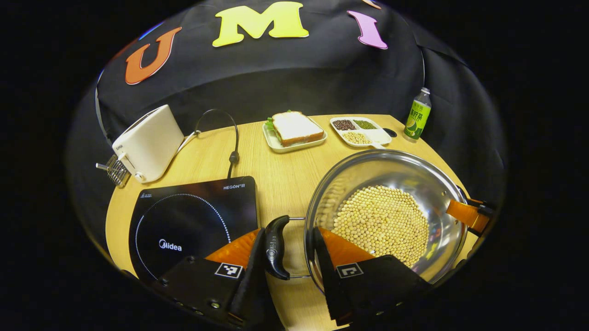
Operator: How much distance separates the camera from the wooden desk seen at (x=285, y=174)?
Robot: Estimated at 27.7cm.
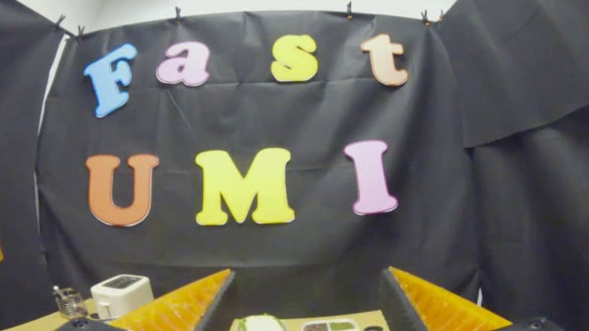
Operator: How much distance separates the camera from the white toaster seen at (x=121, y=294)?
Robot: Estimated at 59.6cm.
